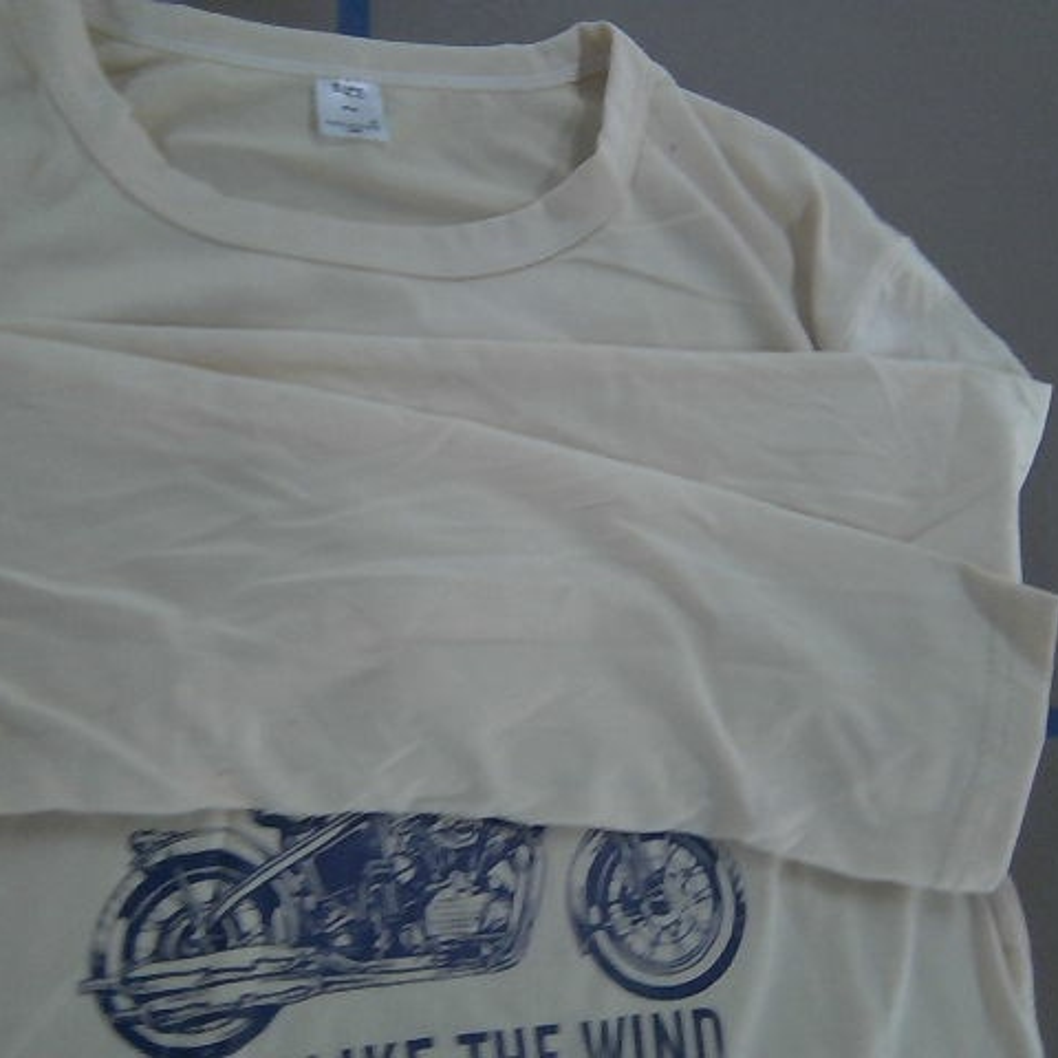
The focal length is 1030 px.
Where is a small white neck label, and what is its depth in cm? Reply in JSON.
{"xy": [349, 104], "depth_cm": 32.1}
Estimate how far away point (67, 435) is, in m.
0.276
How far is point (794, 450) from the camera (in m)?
0.339
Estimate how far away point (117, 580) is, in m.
0.272
